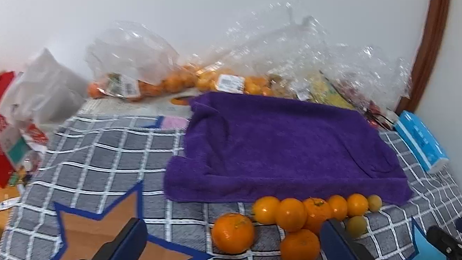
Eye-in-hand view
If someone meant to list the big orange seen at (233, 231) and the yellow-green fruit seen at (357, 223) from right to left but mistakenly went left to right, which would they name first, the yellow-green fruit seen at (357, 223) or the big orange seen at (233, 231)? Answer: The big orange.
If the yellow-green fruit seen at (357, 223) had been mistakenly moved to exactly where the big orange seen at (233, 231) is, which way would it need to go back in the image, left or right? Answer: Right.
